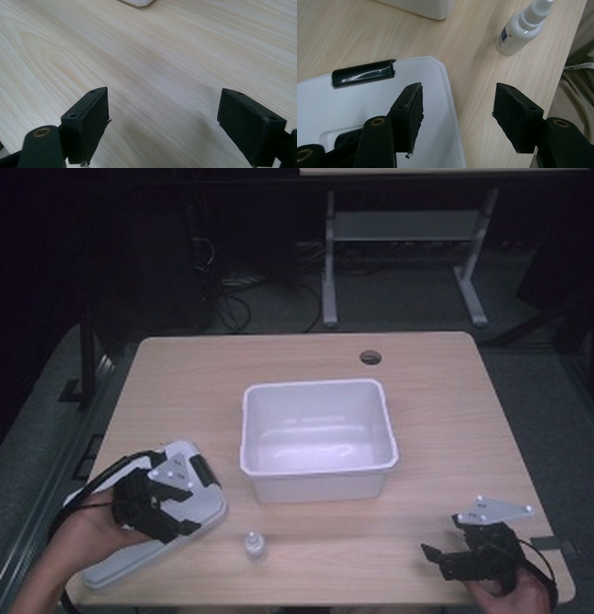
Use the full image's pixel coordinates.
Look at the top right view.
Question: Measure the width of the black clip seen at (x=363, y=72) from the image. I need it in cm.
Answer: The width across the black clip seen at (x=363, y=72) works out to 1.9 cm.

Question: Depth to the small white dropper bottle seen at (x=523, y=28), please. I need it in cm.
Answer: In this image, the depth of the small white dropper bottle seen at (x=523, y=28) is roughly 13.8 cm.

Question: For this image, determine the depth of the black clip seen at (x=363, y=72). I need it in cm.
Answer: From the viewpoint of this photo, the black clip seen at (x=363, y=72) is 16.4 cm away.

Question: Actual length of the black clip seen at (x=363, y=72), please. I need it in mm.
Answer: The estimated length of the black clip seen at (x=363, y=72) is 67 mm.

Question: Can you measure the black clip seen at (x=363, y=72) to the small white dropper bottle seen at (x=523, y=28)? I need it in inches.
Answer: The direct distance between the black clip seen at (x=363, y=72) and the small white dropper bottle seen at (x=523, y=28) works out to 6.6 in.

